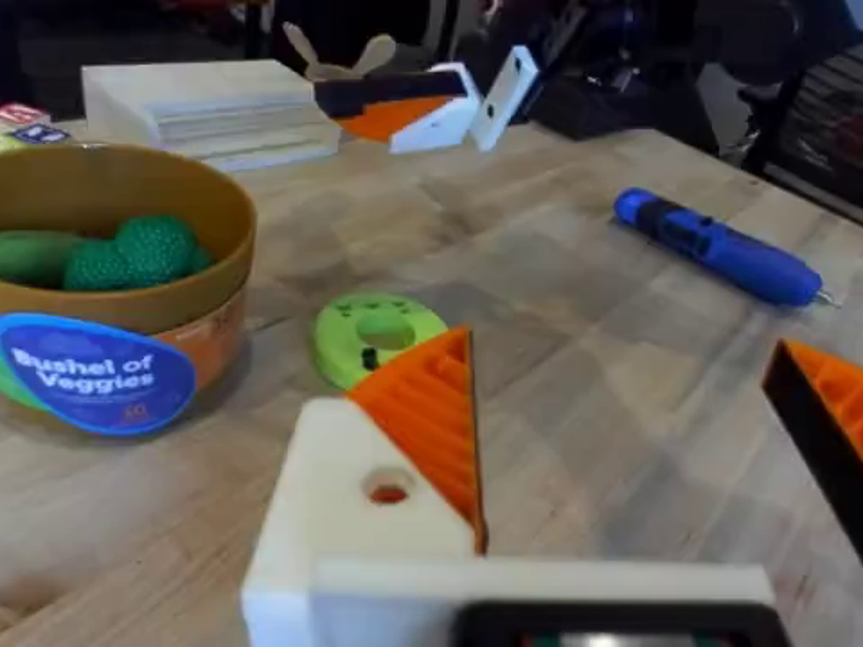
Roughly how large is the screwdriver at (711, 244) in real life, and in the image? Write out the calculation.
Physical size ~ 23.8 cm
Edge pixels: (618, 198), (832, 305)
Apparent size = sqrt((832 - 618)**2 + (305 - 198)**2) = 239 px
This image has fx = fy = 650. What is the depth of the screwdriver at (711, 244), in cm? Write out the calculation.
Distance = focal length * physical size / apparent size = 650 * 23.8 / 239 = 64.7 cm
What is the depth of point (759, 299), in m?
0.622
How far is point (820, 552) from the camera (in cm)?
38.5
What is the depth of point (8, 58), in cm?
128.8
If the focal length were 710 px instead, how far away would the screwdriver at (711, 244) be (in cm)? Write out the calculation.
Distance = focal length * physical size / apparent size = 710 * 23.8 / 239 = 70.7 cm
